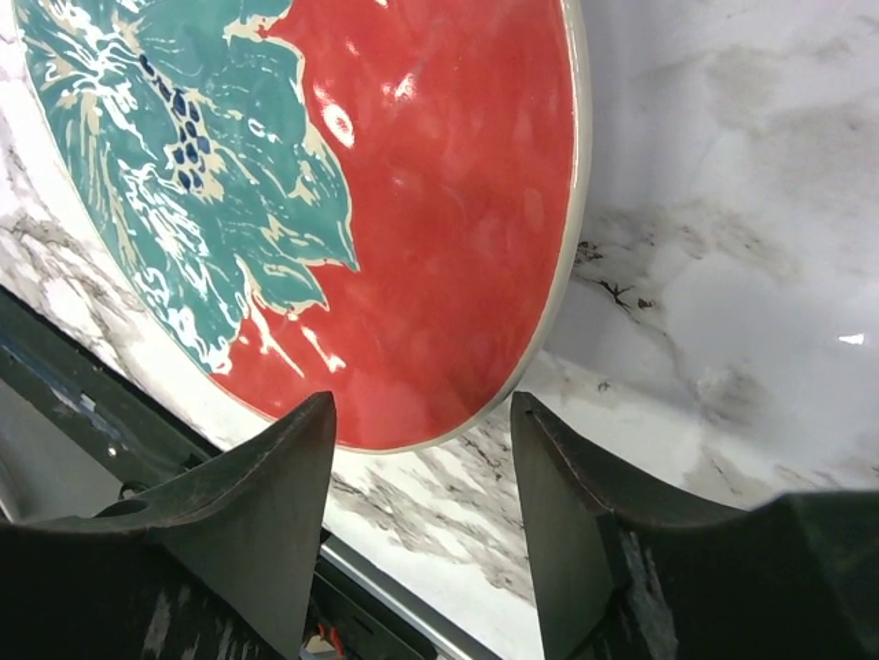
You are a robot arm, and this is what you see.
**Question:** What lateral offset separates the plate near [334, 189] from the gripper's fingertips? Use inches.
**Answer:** That's 1.1 inches left.

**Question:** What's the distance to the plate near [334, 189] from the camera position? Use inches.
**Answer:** The plate near [334, 189] sits about 6.6 inches away.

